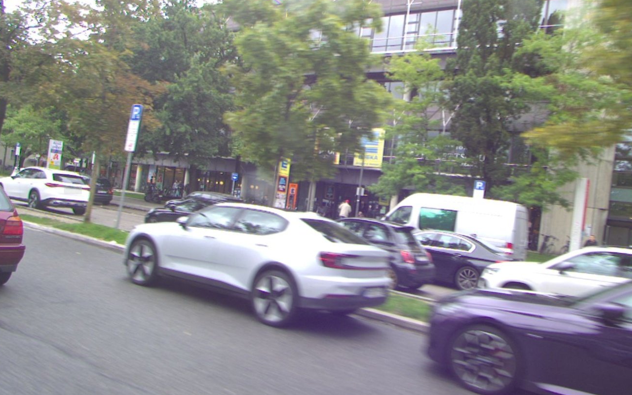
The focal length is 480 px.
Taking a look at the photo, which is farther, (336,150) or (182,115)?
(182,115)

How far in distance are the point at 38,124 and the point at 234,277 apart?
1926 inches

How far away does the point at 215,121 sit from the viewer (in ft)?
102

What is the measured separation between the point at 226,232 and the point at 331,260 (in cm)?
183

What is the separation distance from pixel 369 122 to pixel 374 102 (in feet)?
3.07

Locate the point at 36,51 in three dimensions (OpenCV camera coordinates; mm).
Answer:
(-9440, -4754, 17557)

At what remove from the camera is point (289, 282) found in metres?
6.10

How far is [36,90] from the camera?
17753 mm

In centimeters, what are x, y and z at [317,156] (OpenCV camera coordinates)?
(5, -84, 1032)

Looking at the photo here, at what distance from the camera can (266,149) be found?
11.1m

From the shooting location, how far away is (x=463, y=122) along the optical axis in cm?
2517

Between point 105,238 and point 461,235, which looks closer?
point 105,238

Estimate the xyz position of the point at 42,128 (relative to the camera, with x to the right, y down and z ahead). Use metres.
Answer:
(-25.81, -6.21, 48.68)

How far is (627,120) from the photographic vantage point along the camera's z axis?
628 centimetres

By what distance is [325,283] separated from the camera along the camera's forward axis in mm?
5925

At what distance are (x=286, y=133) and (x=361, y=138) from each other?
152 centimetres

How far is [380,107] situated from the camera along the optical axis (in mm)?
8697

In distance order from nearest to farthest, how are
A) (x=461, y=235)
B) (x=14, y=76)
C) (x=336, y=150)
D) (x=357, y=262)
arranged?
(x=357, y=262)
(x=336, y=150)
(x=461, y=235)
(x=14, y=76)

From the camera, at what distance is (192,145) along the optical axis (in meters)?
30.8

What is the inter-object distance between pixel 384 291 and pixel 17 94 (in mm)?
16880

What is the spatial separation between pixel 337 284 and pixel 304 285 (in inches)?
16.0

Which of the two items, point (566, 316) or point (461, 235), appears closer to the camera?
point (566, 316)

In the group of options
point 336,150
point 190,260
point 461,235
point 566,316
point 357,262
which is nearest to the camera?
point 566,316
